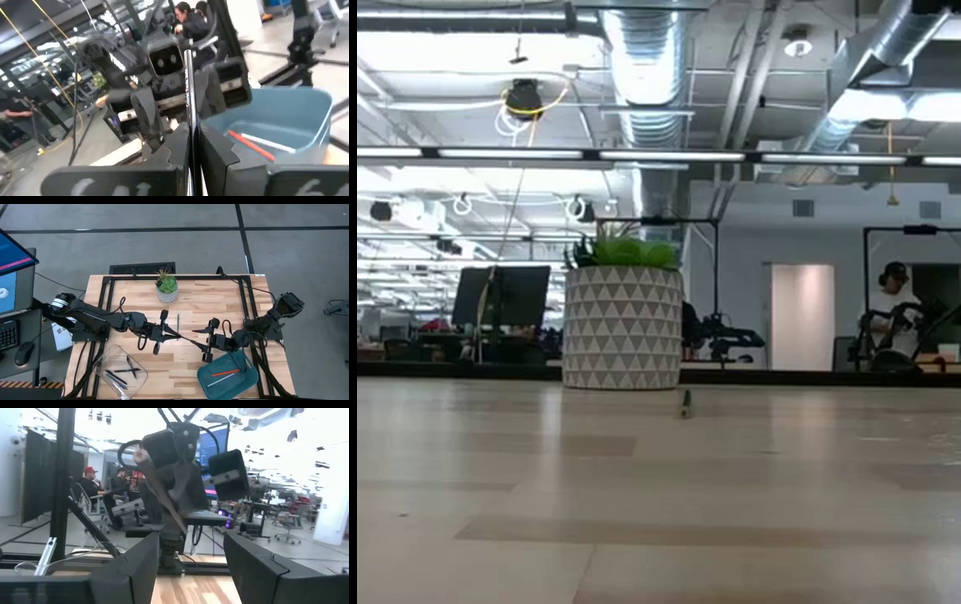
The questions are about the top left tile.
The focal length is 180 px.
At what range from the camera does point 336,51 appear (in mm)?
2180

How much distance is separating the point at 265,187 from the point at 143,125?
19.6 cm

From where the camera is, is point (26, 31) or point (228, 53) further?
point (26, 31)

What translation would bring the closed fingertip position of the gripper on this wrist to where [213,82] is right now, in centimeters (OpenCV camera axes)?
(3.7, -4.0, 11.0)

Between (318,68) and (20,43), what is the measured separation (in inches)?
200.86

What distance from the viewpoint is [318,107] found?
362 mm

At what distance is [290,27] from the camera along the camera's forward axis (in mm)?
3548

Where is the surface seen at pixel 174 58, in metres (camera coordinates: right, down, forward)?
(-0.003, -0.057, 0.246)

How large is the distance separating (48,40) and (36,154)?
260.6cm

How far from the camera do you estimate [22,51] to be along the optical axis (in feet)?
11.662

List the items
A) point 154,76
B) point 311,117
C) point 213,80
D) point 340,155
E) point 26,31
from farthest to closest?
point 26,31 > point 311,117 > point 340,155 > point 154,76 > point 213,80

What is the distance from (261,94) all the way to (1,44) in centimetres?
486.3

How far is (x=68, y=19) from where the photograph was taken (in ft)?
11.667

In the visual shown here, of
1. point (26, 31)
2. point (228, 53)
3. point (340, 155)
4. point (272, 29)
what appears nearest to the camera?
point (340, 155)

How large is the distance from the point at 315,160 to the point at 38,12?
4670mm

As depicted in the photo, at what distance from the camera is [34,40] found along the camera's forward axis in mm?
3545

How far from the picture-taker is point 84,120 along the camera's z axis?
438.6cm

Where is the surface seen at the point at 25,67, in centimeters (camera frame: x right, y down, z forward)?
(-316.4, -66.5, 364.3)

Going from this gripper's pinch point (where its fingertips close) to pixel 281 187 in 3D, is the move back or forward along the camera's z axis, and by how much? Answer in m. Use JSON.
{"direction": "back", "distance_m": 0.074}

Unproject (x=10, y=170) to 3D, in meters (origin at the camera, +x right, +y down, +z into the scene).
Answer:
(-3.650, 1.563, 3.868)

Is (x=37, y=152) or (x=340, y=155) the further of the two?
(x=37, y=152)

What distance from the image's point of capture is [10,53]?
11.568 ft

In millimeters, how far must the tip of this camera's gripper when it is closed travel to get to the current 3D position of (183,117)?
147

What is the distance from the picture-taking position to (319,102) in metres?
0.356

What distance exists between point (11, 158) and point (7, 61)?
252.7 cm

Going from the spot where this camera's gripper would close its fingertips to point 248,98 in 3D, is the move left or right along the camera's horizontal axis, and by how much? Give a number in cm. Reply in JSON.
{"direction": "right", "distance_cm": 8.5}

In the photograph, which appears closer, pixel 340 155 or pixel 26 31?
pixel 340 155
